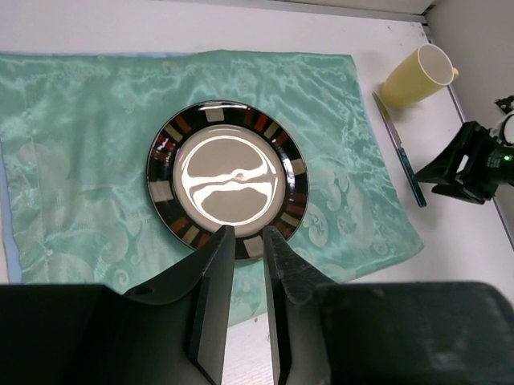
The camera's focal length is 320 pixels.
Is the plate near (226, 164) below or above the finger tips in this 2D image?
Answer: above
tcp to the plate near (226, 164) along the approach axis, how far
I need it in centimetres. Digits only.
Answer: 22.5
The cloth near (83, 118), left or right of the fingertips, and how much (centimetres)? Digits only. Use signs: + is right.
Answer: -21.0
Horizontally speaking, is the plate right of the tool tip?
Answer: nope
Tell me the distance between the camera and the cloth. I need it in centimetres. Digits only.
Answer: 38.2
